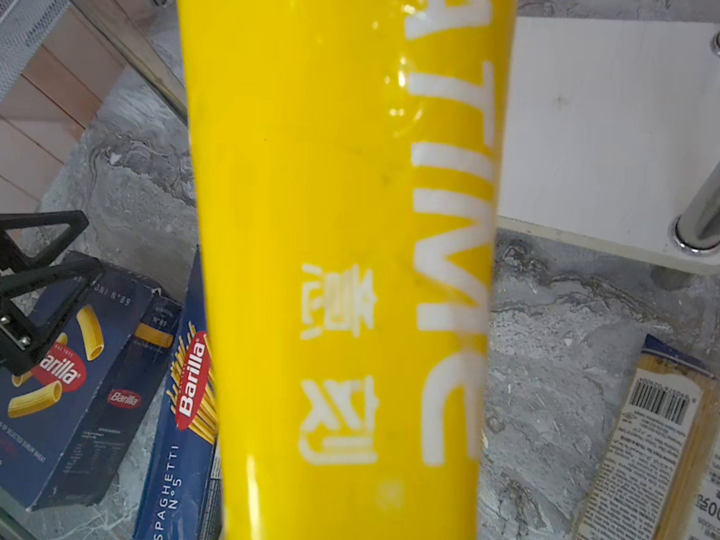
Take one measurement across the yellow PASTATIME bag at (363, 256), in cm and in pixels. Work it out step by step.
Actual span ≈ 4.1 cm
Endpoints: (203, 256), (491, 256)
Span in pixels = 491 − 203 = 288 px
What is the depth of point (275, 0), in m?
0.055
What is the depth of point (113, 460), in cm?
42.7
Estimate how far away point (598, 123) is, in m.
0.350
